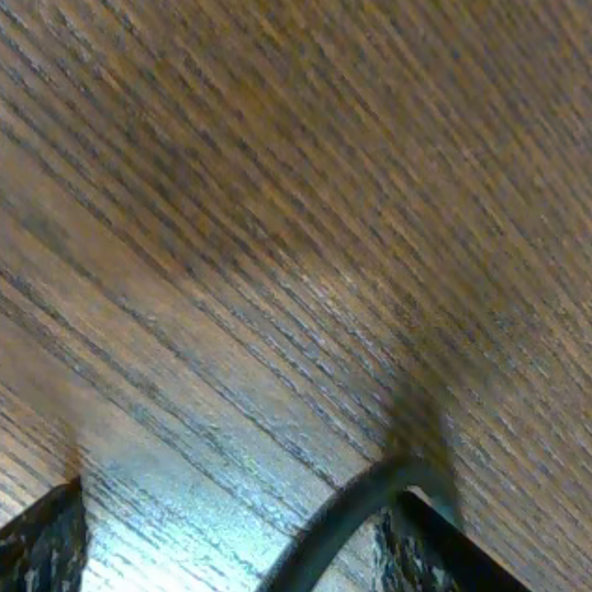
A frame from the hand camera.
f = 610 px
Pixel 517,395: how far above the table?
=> It's 0.0 cm up.
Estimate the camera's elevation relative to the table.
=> The camera is at 8.2 cm.
